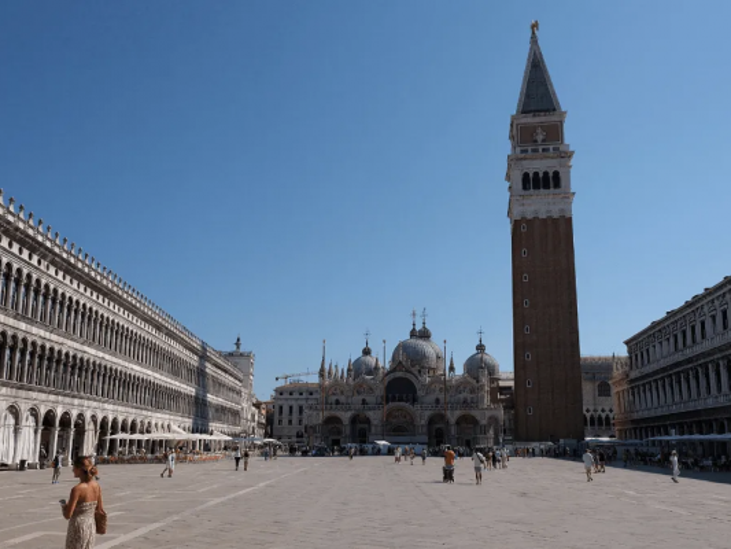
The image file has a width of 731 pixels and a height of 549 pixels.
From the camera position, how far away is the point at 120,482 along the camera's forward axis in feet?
95.9

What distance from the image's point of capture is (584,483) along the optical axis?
2898 centimetres

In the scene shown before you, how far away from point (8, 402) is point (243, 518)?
24.0 meters

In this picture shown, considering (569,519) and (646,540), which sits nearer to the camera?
(646,540)

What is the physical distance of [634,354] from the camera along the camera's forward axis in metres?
69.4

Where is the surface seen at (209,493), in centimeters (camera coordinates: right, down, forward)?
(-495, 693, 2363)

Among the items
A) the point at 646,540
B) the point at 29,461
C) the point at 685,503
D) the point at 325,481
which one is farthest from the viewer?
the point at 29,461

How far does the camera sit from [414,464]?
54.1 m

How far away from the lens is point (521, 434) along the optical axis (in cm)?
7027

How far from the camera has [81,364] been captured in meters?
45.4

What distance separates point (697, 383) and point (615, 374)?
27.0 metres

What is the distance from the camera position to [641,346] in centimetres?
6655

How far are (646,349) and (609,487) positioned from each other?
41.3 metres

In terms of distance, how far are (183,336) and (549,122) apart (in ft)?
142

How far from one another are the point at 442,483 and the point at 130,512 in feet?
49.9

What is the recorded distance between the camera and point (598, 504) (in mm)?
19484

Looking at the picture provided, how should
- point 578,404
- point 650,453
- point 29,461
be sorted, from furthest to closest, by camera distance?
1. point 578,404
2. point 650,453
3. point 29,461

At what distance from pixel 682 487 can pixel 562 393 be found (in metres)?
44.3

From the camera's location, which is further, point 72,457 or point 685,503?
point 72,457

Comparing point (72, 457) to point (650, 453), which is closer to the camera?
point (72, 457)

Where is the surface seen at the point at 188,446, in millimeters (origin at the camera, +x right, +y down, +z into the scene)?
(-16017, 15593, 67637)

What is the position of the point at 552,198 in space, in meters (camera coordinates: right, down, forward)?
(18.79, -7.67, 74.59)

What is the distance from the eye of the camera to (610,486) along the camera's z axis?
27.0m
